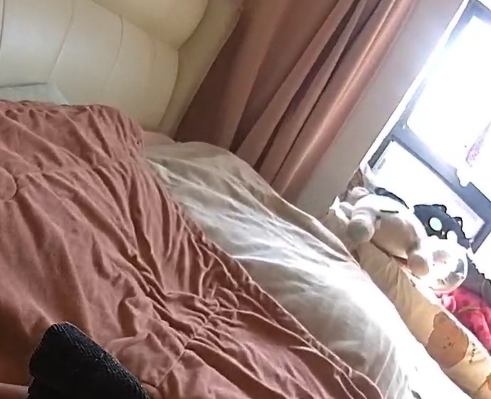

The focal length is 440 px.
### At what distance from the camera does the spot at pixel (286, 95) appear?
1.5 m

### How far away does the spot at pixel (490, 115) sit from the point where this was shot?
2.0 m

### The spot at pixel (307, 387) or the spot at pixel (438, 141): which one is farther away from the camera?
the spot at pixel (438, 141)

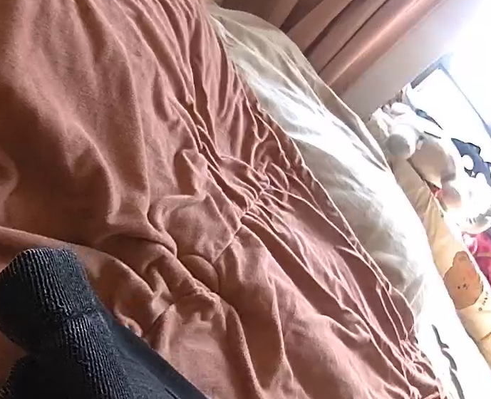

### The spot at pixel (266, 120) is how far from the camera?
0.8 m

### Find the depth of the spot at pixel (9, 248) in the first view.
0.4 m

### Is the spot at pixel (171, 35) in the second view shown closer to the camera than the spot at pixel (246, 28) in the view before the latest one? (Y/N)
Y

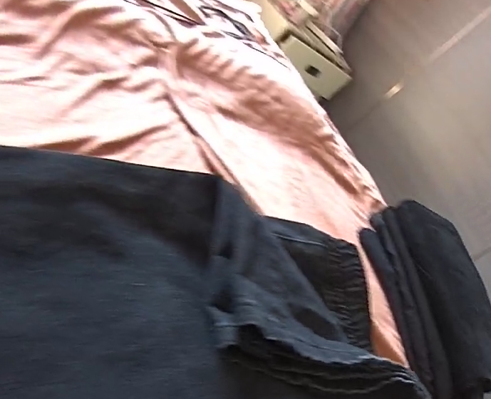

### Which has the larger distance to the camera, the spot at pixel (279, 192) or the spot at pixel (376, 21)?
the spot at pixel (376, 21)

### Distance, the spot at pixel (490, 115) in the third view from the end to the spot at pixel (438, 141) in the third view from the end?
0.3 m

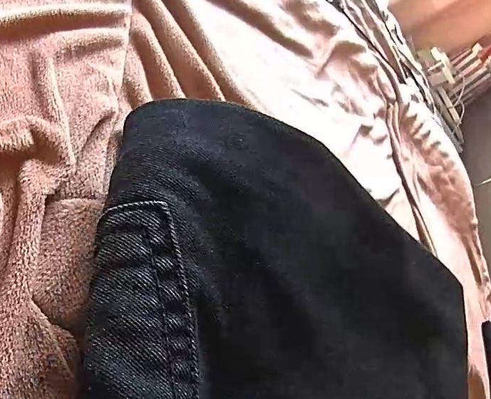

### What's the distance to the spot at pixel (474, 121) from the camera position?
1.7 m

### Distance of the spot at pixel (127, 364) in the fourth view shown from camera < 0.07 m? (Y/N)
N

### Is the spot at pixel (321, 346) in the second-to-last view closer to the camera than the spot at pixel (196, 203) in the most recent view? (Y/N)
N

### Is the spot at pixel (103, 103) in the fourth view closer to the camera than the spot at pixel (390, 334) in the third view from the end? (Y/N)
Y

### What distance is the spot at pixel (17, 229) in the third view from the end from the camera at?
0.3 m

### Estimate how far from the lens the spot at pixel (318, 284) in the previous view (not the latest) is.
0.4 m

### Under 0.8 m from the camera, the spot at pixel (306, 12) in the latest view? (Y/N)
Y

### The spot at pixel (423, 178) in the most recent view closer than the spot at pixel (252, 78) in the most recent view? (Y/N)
N

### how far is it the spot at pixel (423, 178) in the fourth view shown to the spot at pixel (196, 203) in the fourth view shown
0.5 m

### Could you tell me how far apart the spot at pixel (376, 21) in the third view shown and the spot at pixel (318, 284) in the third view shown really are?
1.7 m

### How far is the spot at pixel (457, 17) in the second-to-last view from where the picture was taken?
1.5 m

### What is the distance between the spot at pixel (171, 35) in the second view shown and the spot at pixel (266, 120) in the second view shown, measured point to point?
0.3 m

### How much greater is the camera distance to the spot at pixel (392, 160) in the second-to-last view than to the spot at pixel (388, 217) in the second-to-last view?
1.0 m

